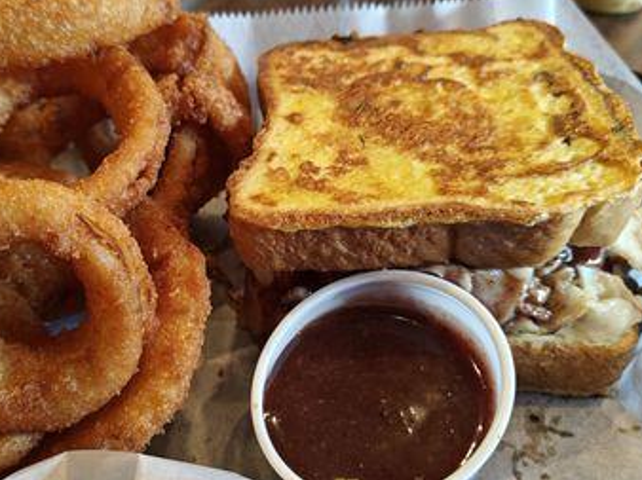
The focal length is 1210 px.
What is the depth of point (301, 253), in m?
0.326
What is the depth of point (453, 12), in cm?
41.4
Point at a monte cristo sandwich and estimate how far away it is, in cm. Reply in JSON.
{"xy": [456, 188], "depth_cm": 32.3}
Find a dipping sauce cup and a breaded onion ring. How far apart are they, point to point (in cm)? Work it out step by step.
Dipping sauce cup: pixel (382, 393), depth ≈ 29.9 cm
Breaded onion ring: pixel (37, 16), depth ≈ 33.6 cm
Difference in the image plane ≈ 13.5 cm
Depth difference = 33.6 - 29.9 = 3.7 cm
Straight-line distance = sqrt(difference in the image plane^2 + depth difference^2) = sqrt(13.5^2 + 3.7^2) = 14.0 cm
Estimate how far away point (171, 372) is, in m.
0.304
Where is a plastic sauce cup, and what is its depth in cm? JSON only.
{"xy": [420, 300], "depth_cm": 31.6}
